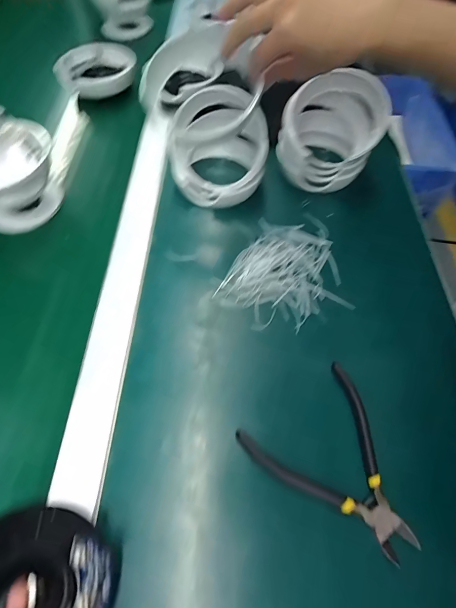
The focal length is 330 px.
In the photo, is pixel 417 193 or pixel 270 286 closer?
pixel 270 286

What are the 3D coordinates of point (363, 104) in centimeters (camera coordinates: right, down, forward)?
(18.0, -26.5, 43.8)

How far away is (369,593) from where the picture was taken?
10.60 inches

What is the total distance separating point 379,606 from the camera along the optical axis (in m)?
0.263

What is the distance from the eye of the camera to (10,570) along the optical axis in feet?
0.643

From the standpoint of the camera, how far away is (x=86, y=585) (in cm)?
21.2

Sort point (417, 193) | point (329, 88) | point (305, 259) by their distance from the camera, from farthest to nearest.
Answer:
1. point (417, 193)
2. point (329, 88)
3. point (305, 259)

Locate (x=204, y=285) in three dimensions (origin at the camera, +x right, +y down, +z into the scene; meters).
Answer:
(-0.026, -0.021, 0.370)

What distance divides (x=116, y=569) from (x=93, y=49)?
72.3 cm

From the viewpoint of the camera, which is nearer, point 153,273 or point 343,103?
point 153,273

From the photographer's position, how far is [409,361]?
33.9 cm

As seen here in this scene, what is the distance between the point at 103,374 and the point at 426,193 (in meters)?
0.826

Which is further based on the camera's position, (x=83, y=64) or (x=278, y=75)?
(x=83, y=64)

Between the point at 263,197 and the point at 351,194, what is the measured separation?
0.130 metres

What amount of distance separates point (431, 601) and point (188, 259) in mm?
380

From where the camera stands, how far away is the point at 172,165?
0.420 m

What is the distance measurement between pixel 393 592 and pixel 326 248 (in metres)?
0.331

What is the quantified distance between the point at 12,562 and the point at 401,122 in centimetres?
78.9

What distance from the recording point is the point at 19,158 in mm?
374

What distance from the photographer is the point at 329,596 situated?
0.875 feet

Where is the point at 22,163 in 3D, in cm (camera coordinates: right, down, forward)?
(-23.1, -15.7, 37.1)

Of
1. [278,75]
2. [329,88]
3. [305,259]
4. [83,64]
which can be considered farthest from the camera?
[83,64]

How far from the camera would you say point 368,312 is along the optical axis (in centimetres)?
36.6
